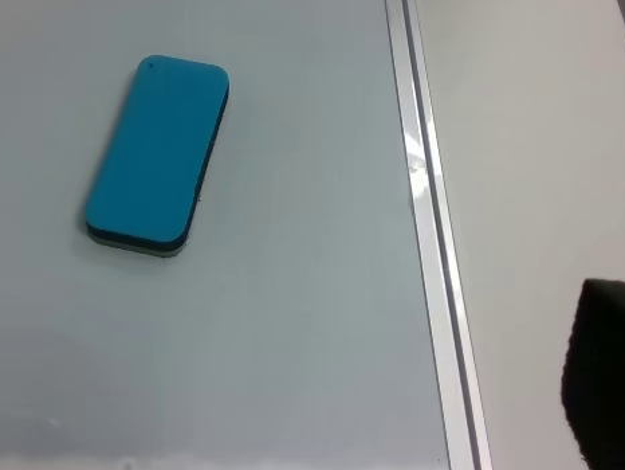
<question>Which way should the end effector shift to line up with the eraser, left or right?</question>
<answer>left</answer>
